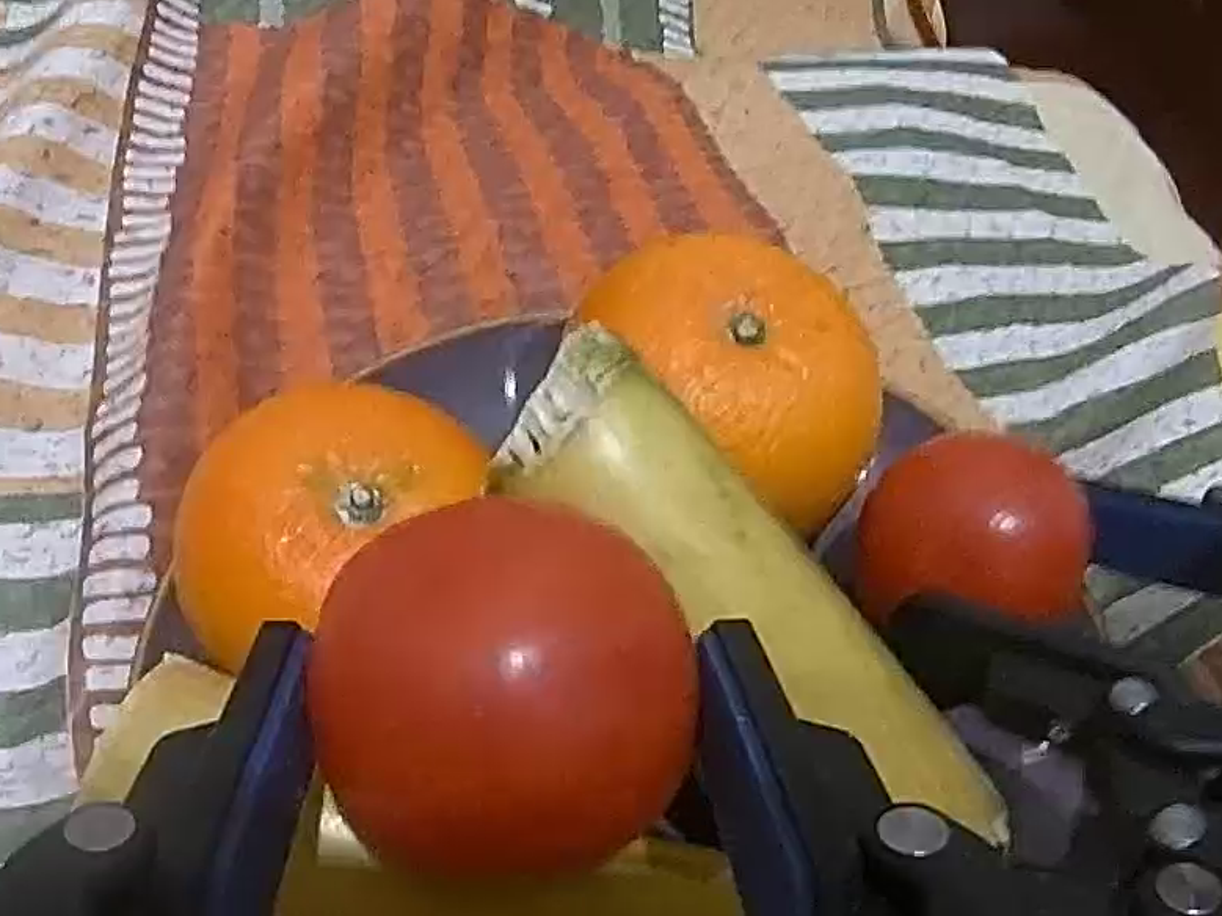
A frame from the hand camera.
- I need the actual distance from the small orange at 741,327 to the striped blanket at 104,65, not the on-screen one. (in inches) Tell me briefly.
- Estimated: 7.9 inches.
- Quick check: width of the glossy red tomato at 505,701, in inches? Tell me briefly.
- Something like 1.7 inches.
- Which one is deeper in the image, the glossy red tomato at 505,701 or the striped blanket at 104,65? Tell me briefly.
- Farther: the striped blanket
